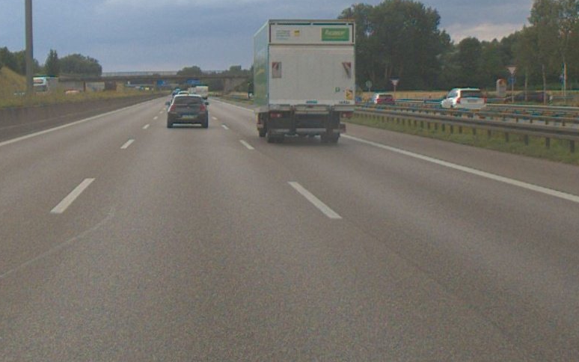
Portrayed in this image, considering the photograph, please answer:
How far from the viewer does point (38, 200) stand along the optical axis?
1662 cm

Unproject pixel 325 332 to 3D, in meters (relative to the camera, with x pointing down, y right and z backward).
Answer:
(0.92, 0.23, -7.81)

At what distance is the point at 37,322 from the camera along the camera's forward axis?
7.91 meters

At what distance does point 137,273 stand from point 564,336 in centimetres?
375

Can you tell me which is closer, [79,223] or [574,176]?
[79,223]

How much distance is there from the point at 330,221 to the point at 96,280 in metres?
5.17

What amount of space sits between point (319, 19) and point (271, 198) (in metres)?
17.1

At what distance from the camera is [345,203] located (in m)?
16.8

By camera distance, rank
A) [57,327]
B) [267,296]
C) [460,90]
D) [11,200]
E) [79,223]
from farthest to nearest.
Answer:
1. [460,90]
2. [11,200]
3. [79,223]
4. [267,296]
5. [57,327]

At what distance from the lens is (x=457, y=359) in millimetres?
7118

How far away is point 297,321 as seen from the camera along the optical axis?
8.17 metres

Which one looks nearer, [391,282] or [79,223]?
[391,282]

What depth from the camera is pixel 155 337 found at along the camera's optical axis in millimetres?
7554

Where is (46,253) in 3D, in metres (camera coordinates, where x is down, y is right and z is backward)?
(0.65, -2.29, -11.35)

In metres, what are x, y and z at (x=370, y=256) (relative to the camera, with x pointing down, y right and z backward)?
(0.66, 0.75, -11.41)

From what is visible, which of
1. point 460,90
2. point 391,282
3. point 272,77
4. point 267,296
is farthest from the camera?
point 460,90

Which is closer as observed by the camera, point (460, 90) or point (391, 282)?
point (391, 282)

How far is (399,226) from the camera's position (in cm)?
1393

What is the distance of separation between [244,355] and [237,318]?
114cm

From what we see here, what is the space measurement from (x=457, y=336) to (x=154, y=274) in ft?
10.2

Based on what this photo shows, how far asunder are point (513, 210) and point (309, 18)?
18654mm

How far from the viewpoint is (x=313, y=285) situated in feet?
32.1

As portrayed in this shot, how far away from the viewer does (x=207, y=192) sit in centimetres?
1831
